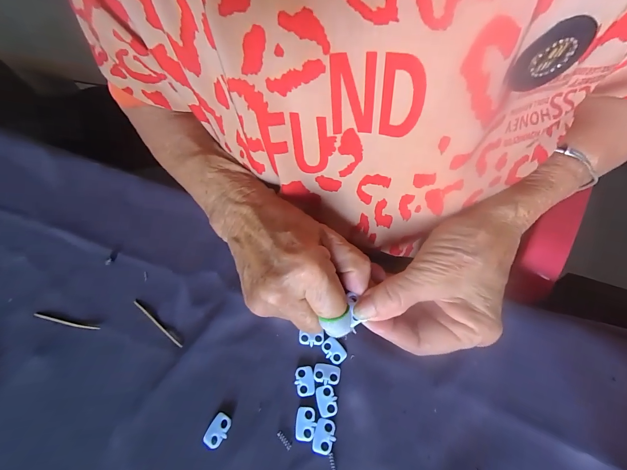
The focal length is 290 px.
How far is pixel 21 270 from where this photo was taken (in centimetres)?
25.7

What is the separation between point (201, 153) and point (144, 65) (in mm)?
76

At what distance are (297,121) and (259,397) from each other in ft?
0.601

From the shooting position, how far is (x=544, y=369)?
20.2 cm

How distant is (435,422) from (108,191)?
1.191 feet

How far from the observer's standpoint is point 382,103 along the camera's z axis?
157mm

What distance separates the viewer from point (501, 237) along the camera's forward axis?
0.172 meters

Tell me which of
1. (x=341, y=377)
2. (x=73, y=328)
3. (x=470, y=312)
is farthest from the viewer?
(x=73, y=328)

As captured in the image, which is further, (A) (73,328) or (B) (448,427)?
(A) (73,328)

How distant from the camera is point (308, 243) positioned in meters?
0.173

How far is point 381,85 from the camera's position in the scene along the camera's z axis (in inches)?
5.89

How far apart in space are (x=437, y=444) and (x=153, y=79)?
1.075 feet

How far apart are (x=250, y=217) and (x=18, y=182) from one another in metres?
0.581

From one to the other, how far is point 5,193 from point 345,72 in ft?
1.911

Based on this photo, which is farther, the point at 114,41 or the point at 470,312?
the point at 114,41

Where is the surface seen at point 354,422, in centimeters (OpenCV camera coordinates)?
(2.7, 12.3, 19.2)

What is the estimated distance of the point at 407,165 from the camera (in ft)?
0.574

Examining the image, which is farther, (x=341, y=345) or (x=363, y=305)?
(x=341, y=345)

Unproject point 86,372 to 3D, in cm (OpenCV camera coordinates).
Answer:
(-16.9, 10.3, 21.8)

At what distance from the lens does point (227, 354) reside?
21.5 cm

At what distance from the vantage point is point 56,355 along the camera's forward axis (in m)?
0.224

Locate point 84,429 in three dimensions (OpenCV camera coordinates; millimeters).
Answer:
(-155, 132, 198)

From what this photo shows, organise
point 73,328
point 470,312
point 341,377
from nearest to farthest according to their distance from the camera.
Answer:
point 470,312
point 341,377
point 73,328
